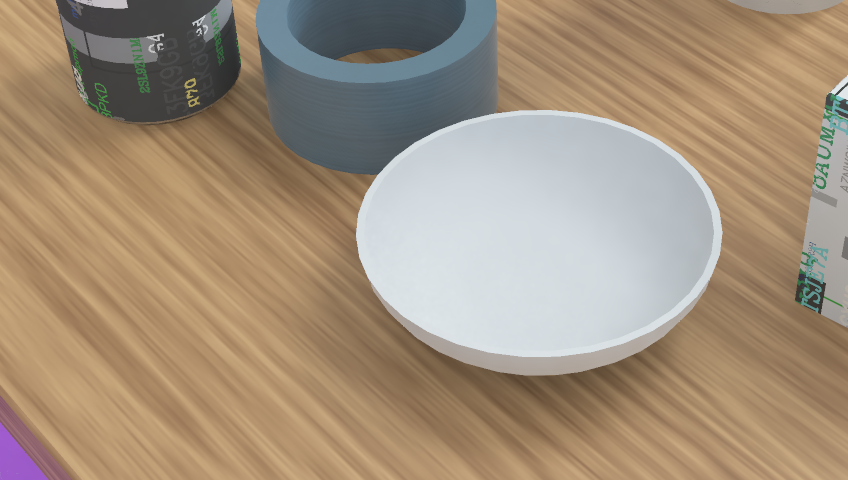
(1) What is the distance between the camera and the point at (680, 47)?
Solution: 72.9 centimeters
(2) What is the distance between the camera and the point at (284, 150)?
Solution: 68.9 centimeters
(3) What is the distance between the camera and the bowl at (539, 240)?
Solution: 63.4 centimeters
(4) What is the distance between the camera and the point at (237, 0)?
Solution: 77.3 centimeters
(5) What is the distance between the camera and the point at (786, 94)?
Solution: 70.1 centimeters
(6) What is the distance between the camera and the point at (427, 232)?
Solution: 63.0 centimeters
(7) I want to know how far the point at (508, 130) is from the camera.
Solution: 64.4 centimeters
